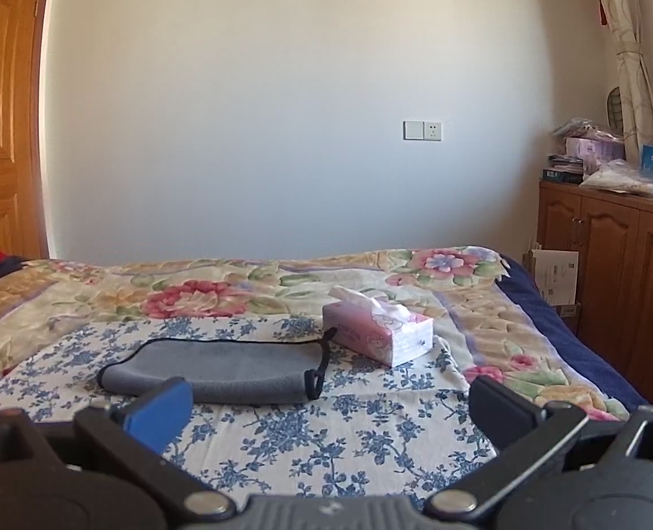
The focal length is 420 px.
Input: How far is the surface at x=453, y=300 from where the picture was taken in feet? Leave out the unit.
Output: 2.9
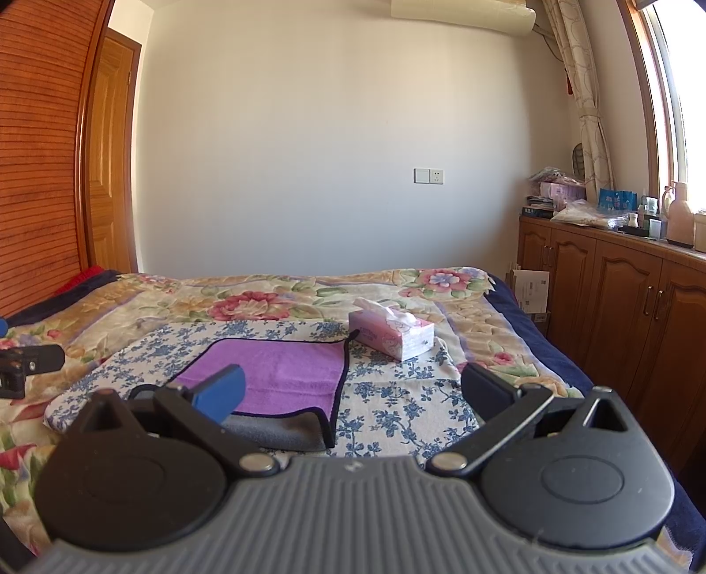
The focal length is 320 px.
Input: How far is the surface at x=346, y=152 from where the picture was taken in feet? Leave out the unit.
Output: 5.7
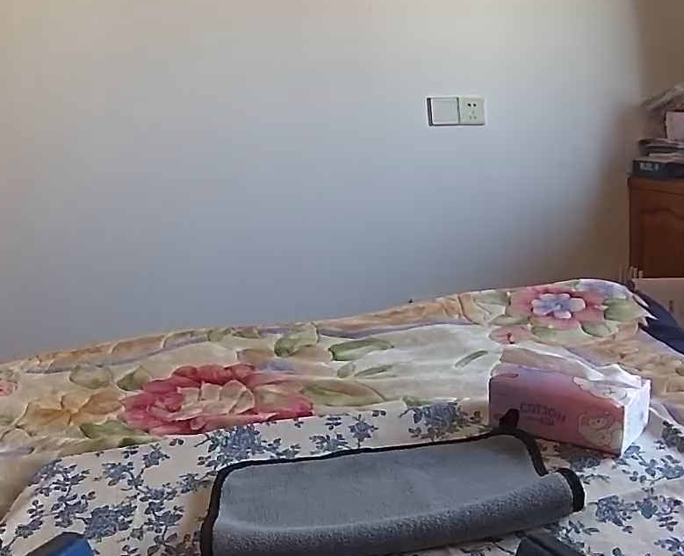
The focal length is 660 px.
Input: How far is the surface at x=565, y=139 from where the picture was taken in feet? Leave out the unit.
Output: 6.3
